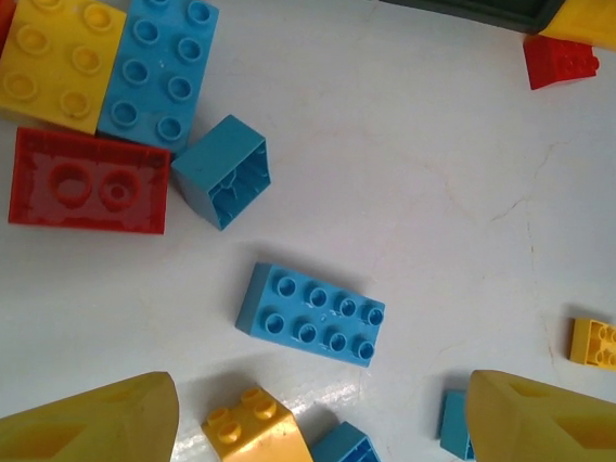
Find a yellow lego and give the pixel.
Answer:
[261, 444]

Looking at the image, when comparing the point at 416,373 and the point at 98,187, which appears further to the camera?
the point at 416,373

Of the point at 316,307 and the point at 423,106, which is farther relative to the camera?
the point at 423,106

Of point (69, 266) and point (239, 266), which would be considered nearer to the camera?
point (69, 266)

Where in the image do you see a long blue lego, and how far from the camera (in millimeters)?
[311,313], 187 millimeters

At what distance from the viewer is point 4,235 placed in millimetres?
153

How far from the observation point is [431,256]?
0.805 ft

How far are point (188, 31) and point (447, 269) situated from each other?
0.184 meters

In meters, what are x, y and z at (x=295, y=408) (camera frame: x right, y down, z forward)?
(-0.006, 0.085, 0.203)

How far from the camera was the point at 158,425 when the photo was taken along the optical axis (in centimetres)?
8.6

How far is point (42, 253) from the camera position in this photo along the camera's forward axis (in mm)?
158

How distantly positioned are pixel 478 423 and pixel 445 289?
169 mm

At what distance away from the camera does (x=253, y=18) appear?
0.656 ft

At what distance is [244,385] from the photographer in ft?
0.630

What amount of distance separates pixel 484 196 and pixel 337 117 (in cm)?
11.3

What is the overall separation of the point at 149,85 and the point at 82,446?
13.1 cm

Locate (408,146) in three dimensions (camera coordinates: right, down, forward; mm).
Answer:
(57, -47, 240)

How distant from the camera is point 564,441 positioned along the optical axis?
6.1 centimetres

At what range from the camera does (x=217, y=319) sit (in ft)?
0.614
